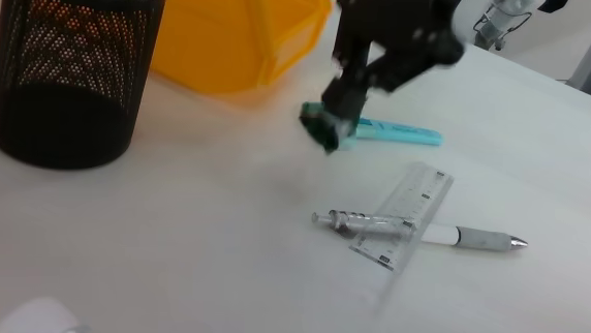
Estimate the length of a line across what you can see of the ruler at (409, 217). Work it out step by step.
True size ~ 3.0 cm
Opposite edges: (384, 202), (425, 227)
Apparent size = sqrt((425 - 384)**2 + (227 - 202)**2) = 48 px
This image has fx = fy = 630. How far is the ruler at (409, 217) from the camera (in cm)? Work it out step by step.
Depth = focal length * true size / apparent size = 630 * 3.0 / 48 = 39.4 cm
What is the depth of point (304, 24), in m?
0.47
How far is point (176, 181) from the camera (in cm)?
35.6
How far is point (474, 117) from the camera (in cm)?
57.7
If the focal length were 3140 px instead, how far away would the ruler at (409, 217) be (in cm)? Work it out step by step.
Depth = focal length * true size / apparent size = 3140 * 3.0 / 48 = 196.2 cm
